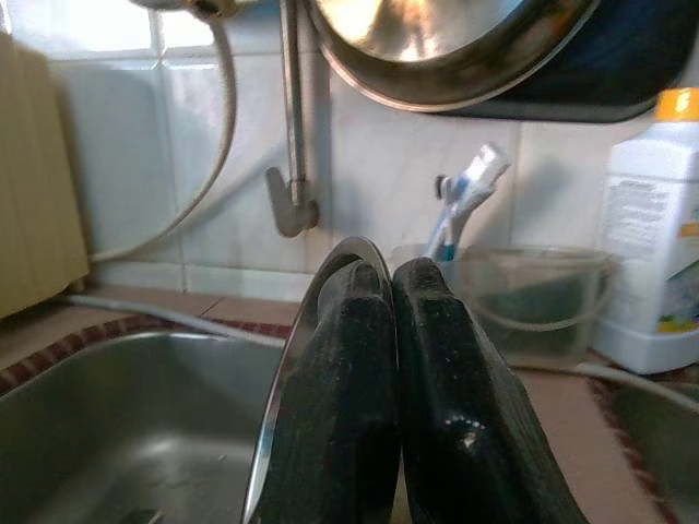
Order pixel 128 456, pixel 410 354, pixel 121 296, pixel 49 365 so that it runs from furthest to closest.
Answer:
pixel 121 296 → pixel 128 456 → pixel 49 365 → pixel 410 354

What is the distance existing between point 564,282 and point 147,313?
1.360 feet

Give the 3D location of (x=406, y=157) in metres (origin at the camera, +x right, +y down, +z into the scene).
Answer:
(0.057, -0.100, 0.446)

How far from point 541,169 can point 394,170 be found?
0.464 feet

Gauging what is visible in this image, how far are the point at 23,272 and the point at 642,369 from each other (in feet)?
1.90

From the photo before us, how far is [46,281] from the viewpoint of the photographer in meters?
0.47

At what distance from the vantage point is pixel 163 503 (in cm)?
43.0

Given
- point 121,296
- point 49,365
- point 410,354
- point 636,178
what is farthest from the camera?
point 121,296

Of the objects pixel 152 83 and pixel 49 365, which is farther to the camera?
pixel 152 83

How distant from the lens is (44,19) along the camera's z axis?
48.8cm

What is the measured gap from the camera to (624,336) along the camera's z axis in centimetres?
36.2

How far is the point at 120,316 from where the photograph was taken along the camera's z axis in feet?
1.56

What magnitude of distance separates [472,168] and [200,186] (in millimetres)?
305

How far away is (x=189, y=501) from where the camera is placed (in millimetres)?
431

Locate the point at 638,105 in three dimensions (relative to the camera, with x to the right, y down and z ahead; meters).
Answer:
(0.242, -0.127, 0.369)

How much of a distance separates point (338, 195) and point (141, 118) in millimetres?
242

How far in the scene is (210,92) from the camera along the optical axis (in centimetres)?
47.1

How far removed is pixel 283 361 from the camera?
21.1 centimetres

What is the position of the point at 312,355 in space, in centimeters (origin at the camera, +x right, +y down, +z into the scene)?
(-0.6, 1.5, 6.5)

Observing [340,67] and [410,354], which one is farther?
[340,67]

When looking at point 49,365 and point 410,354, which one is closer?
point 410,354

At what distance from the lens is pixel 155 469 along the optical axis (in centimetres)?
46.0

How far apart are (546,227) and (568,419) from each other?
0.20 metres
